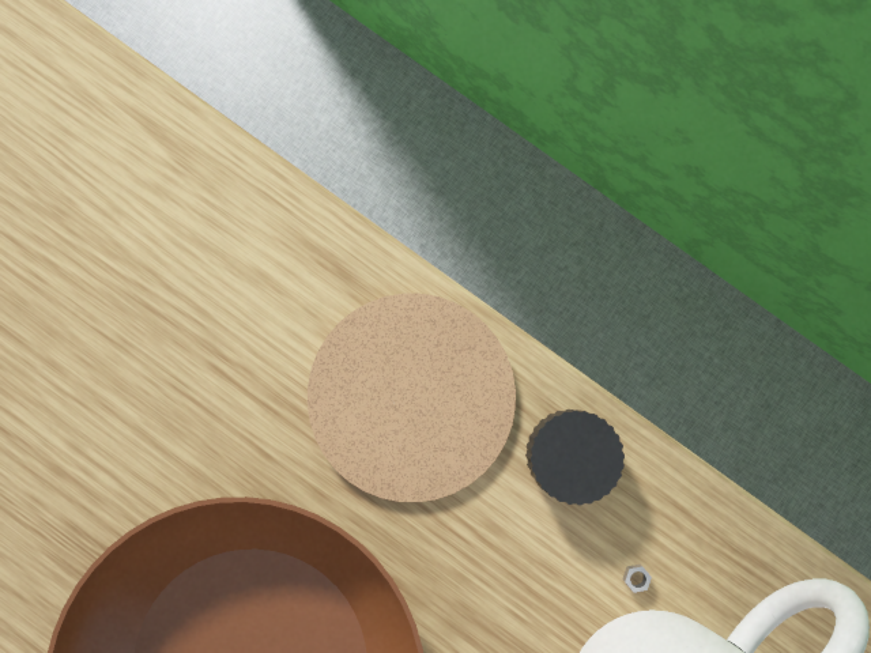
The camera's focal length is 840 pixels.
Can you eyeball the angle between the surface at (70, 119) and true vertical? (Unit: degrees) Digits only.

90

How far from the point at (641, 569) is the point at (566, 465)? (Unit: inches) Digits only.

2.2

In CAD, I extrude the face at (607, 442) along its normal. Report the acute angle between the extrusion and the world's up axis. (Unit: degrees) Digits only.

0

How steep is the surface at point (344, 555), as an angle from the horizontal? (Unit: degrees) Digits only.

47

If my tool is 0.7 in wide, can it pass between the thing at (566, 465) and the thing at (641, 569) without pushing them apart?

Yep.

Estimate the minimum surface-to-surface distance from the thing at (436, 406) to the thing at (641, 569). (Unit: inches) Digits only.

2.8

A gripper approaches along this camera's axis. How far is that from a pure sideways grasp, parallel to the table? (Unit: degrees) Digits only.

86

